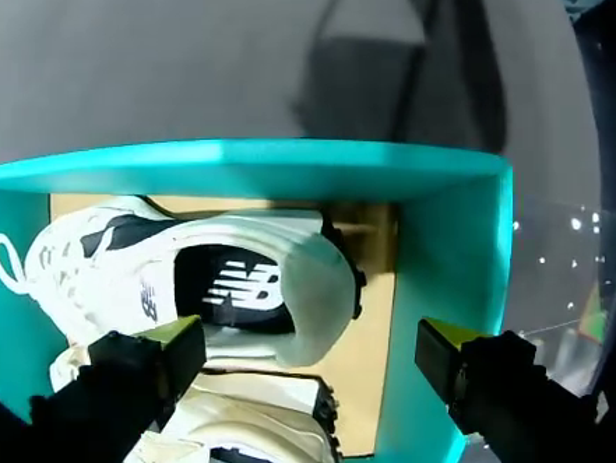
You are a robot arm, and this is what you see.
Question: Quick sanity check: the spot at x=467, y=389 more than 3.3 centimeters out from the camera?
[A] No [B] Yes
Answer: B

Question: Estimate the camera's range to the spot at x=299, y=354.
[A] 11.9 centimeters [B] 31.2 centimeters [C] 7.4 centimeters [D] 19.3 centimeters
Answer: A

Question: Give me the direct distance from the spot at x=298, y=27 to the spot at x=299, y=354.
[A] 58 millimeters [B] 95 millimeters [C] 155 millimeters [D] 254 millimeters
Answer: D

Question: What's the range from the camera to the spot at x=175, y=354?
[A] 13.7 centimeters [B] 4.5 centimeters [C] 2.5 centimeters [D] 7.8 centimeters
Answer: D

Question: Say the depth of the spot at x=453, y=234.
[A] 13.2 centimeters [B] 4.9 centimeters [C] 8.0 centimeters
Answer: A

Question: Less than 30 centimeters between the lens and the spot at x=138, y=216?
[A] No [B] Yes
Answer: B

